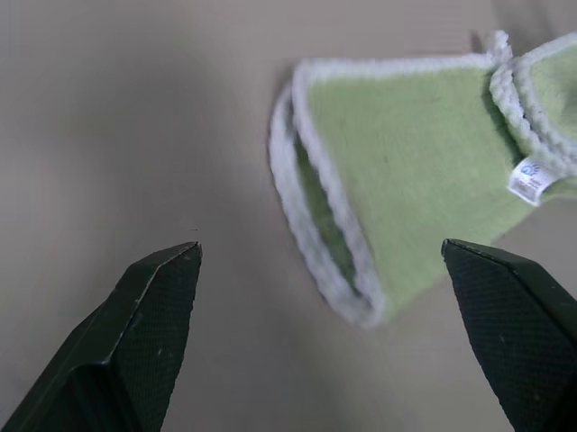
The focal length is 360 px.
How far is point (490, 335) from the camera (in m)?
0.079
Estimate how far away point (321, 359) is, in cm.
14.1
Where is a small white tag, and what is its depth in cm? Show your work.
Pixel: (533, 178)
Opposite edges: (514, 170), (544, 191)
Size in the image = √((544 - 514)² + (191 - 170)²) = 37 px
Real size ≈ 2.3 cm
Depth = focal length × real size / size in the image = 360 × 2.3 / 37 = 22.4 cm
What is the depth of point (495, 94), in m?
0.230
